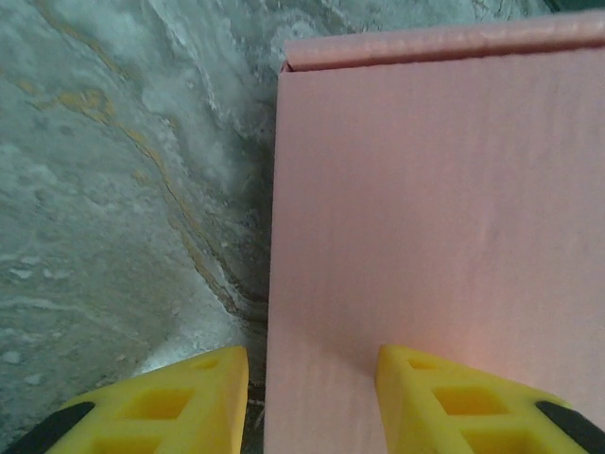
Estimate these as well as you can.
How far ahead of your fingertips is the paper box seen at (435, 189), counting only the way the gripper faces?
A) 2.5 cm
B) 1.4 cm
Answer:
B
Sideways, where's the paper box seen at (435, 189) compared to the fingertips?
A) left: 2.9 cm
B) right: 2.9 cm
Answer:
B
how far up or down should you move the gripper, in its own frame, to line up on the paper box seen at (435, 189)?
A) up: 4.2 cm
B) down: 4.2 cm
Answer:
A
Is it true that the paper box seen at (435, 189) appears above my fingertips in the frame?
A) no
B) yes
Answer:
B
